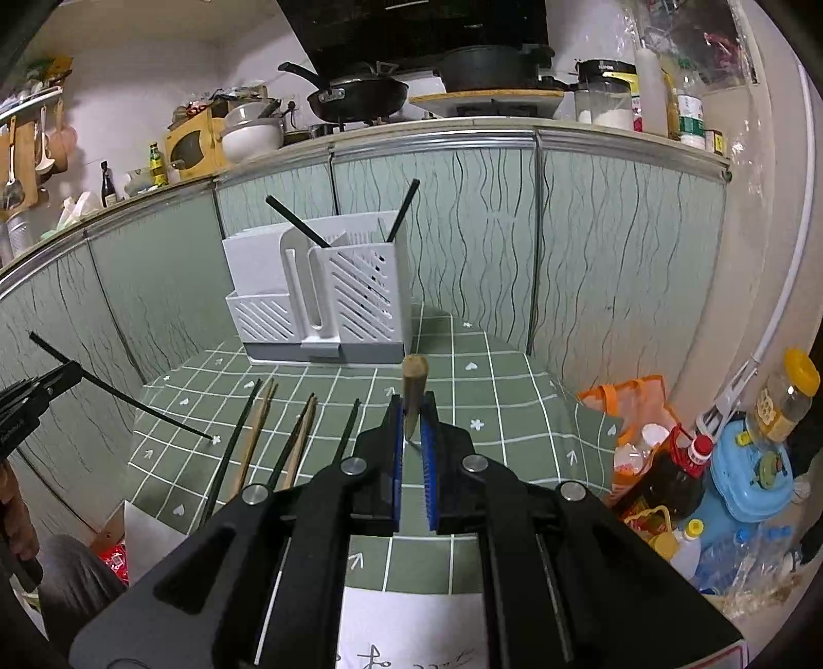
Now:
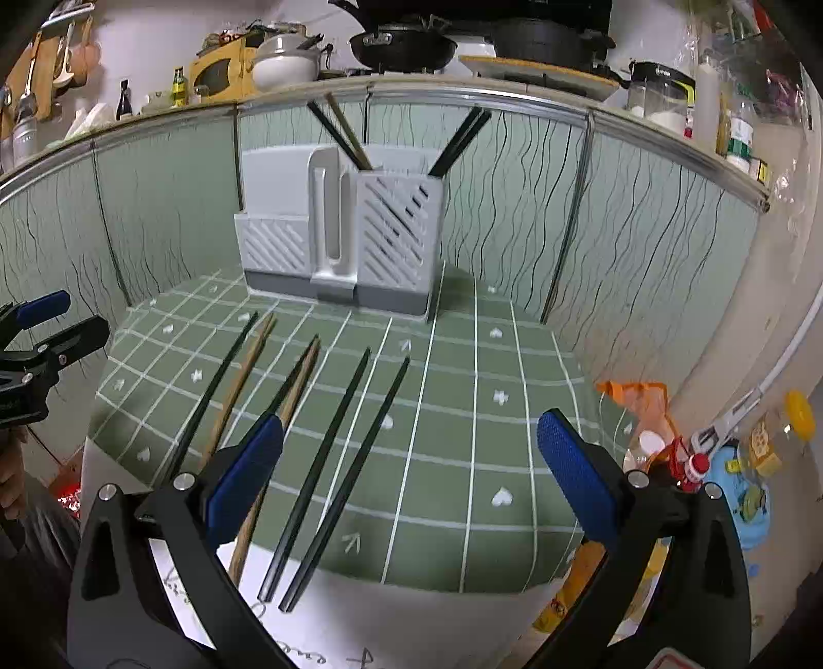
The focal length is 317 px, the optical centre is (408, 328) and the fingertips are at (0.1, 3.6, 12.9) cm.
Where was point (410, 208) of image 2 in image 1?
[371, 273]
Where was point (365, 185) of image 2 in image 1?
[329, 259]
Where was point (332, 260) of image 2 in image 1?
[316, 326]
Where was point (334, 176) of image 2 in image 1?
[303, 254]
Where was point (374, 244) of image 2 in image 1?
[347, 308]
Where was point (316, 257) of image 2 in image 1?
[302, 325]
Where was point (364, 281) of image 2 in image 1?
[346, 341]
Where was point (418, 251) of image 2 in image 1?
[387, 308]
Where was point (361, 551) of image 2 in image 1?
[365, 567]
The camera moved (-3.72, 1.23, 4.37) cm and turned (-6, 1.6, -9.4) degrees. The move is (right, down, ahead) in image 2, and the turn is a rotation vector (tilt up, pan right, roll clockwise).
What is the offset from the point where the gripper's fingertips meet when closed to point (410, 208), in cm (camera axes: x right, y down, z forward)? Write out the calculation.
Same point in image 1: (371, 273)
Lens distortion: small
With the camera's turn undone = (371, 273) rotated by (6, -1.6, 9.4) degrees = (374, 232)
Shift in x = 374 - 410 = -36 px
Pixels from centre = 374 - 408 = -34 px
Depth = (focal length · move right - pixels from centre · move ahead) / shift = (317 · (-3.72) - (-34) · 4.37) / (-36) = (-1179.24 - (-148.58)) / (-36) = -1030.66 / (-36) = 28.6 cm
Right of the camera ≈ 0.2 cm
Down from the camera ≈ -11.4 cm
Offset = (right, down, depth) - fingertips = (0.2, -11.4, 28.6) - (0.1, 3.6, 12.9) = (0.1, -15.0, 15.7) cm
Between the fingers? no
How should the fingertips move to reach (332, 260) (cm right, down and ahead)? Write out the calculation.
Same point in image 1: (316, 326)
Lens distortion: small
With the camera's turn undone = (316, 326) rotated by (6, -1.6, 9.4) degrees = (310, 277)
Shift in x = 310 - 332 = -22 px
Pixels from centre = 310 - 408 = -98 px
Depth = (focal length · move right - pixels from centre · move ahead) / shift = (317 · (-3.72) - (-98) · 4.37) / (-22) = (-1179.24 - (-428.26)) / (-22) = -750.98 / (-22) = 34.1 cm
Right of the camera ≈ -8.5 cm
Down from the camera ≈ -7.6 cm
Offset = (right, down, depth) - fingertips = (-8.5, -7.6, 34.1) - (0.1, 3.6, 12.9) = (-8.6, -11.2, 21.2) cm
Between the fingers? no
